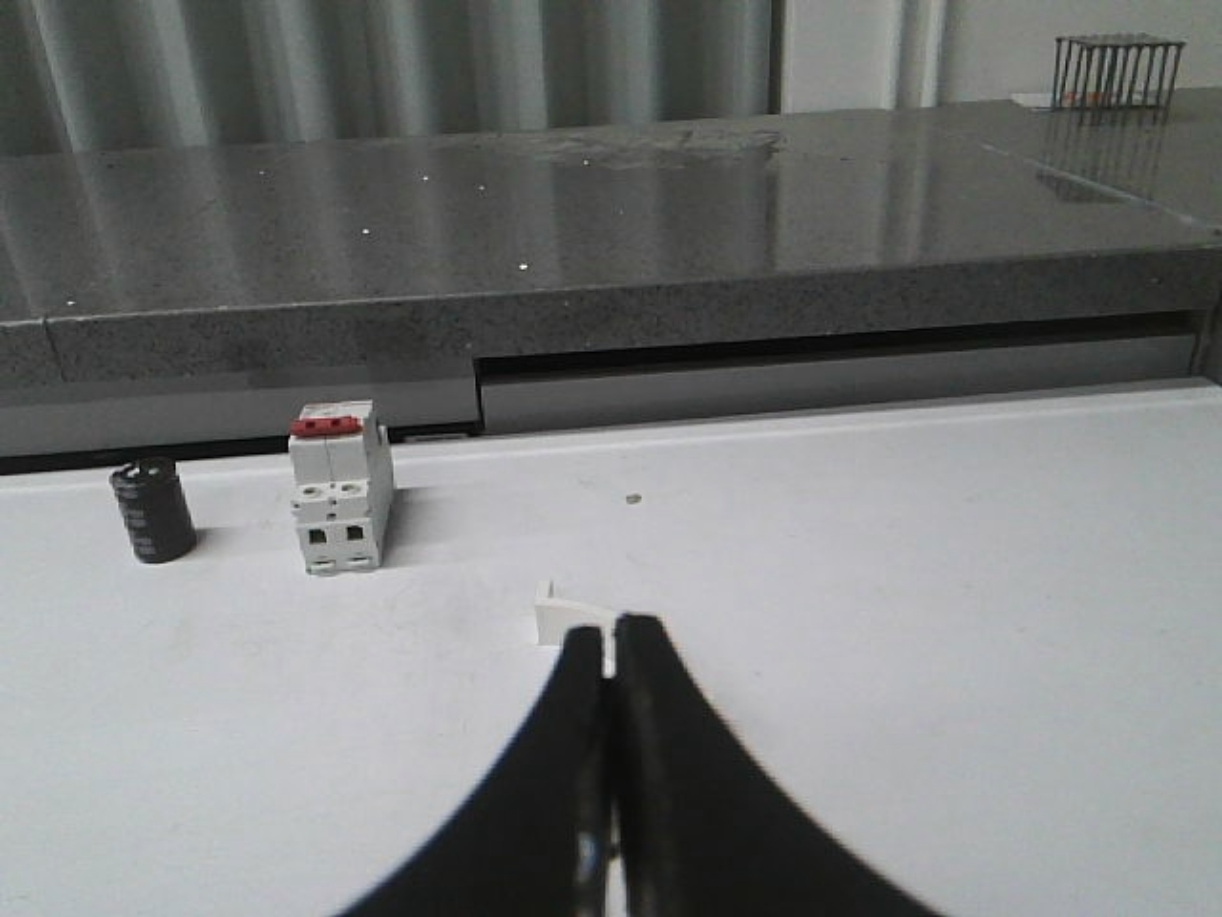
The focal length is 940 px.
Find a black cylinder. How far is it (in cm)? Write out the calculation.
Location: (155, 511)
Opposite edges: (139, 462), (169, 560)
Span in the image = √((169 - 139)² + (560 - 462)²) = 102 px
True span ≈ 5.2 cm
Distance = focal length × true span / span in the image = 940 × 5.2 / 102 = 47.9 cm
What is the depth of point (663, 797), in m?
0.08
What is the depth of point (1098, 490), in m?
0.50
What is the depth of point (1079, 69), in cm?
101.5
